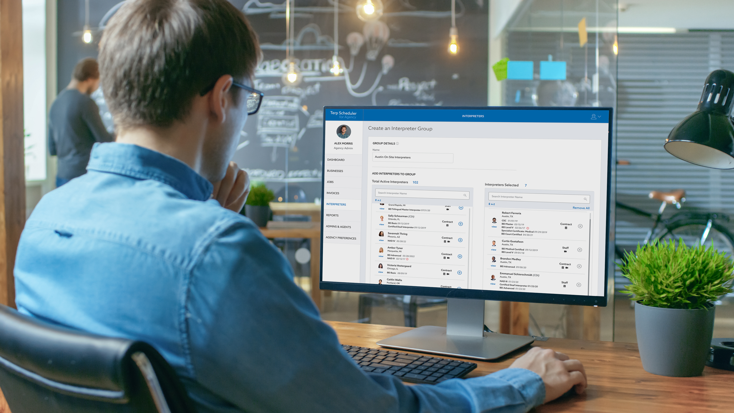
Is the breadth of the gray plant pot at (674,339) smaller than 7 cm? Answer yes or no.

No

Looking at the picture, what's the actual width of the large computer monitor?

About 53 cm

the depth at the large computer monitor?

About 160 cm

